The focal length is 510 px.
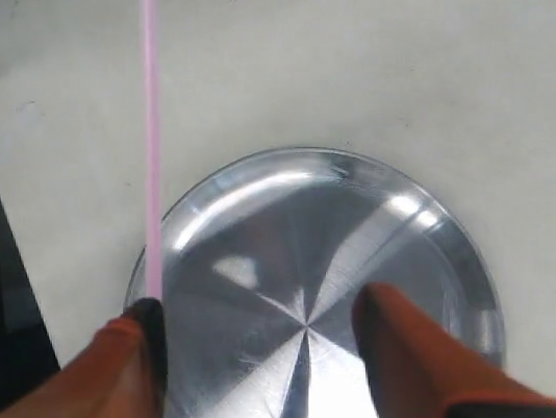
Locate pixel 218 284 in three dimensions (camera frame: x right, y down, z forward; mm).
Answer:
(-45, 56, 385)

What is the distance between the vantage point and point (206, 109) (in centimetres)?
42.1

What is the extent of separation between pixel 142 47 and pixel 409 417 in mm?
412

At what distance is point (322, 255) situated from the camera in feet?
1.268

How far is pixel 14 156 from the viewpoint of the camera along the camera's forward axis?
41.7 cm

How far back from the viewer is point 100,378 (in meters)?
0.082

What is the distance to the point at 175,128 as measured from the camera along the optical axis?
41.8 centimetres

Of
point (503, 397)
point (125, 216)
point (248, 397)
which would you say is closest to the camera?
point (503, 397)

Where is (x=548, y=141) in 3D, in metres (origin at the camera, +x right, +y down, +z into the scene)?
(0.207, -0.052, 0.403)

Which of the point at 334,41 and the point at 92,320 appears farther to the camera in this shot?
the point at 334,41

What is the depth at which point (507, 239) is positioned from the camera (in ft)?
1.269

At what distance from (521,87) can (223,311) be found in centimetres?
29.1

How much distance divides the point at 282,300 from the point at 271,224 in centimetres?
5.8

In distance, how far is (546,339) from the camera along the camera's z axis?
1.213ft

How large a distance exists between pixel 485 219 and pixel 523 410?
34.3 centimetres

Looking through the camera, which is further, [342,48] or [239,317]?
[342,48]

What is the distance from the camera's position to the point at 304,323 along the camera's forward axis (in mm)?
376

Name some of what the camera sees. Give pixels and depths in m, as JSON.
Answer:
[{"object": "plate", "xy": [427, 235], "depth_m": 0.379}, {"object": "stick", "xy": [152, 119], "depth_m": 0.421}]
